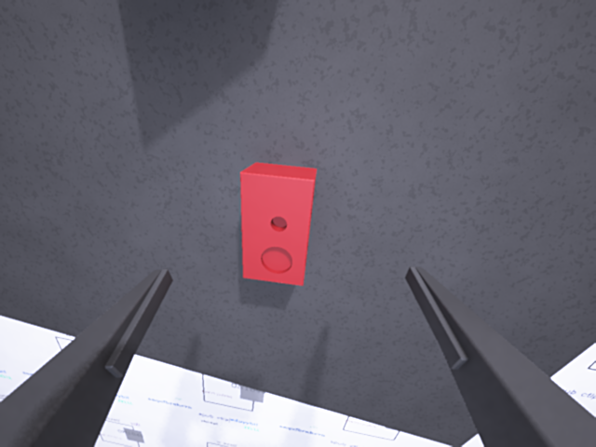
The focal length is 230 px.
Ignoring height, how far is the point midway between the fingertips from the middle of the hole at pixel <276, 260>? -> 0.024 m
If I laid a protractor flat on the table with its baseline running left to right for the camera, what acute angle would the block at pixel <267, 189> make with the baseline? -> 85 deg
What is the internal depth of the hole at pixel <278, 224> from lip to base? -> 0.006 m
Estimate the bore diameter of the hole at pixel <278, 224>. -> 0.010 m
